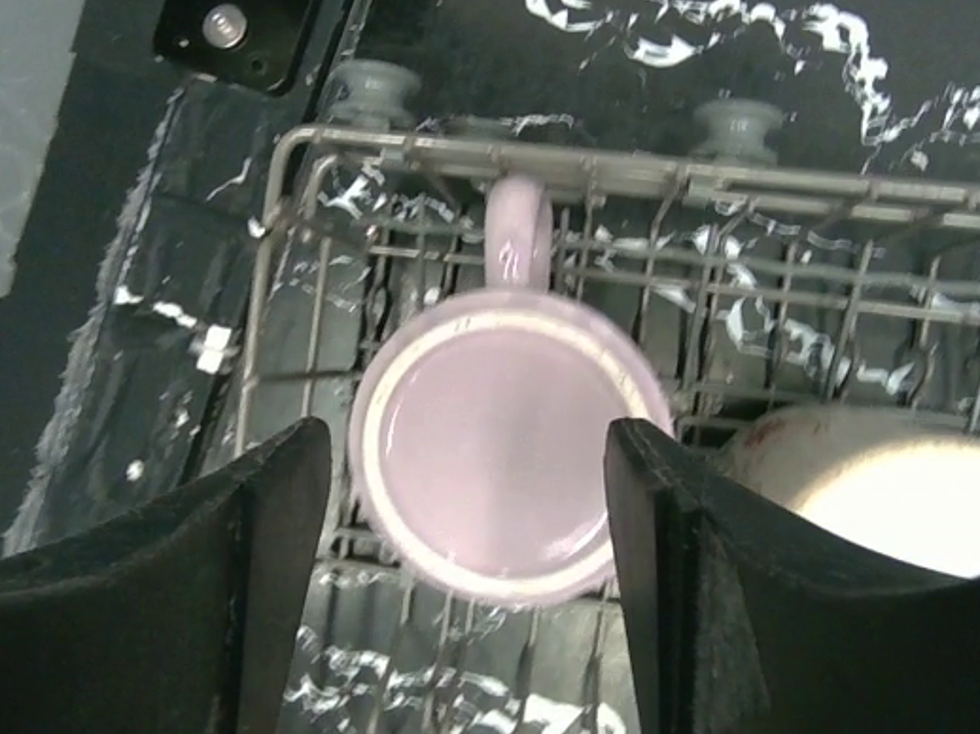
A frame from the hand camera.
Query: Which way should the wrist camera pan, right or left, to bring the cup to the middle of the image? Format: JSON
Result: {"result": "right"}
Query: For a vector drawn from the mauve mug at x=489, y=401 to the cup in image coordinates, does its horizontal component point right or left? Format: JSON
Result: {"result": "right"}
